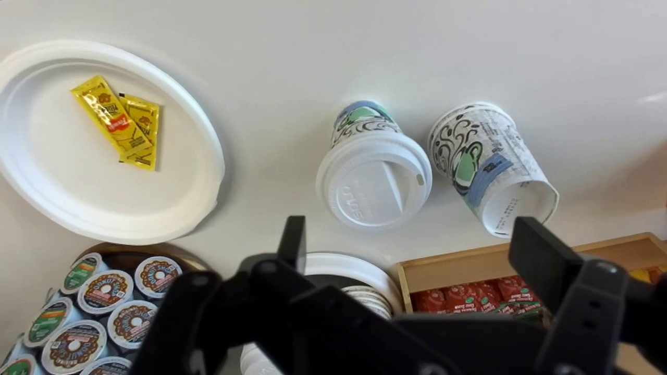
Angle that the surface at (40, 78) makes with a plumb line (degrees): 54°
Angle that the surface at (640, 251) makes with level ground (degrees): 88°
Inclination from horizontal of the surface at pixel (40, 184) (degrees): 42°
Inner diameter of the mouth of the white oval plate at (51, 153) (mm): 200mm
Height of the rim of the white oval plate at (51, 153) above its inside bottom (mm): 19mm
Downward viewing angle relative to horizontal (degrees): 56°
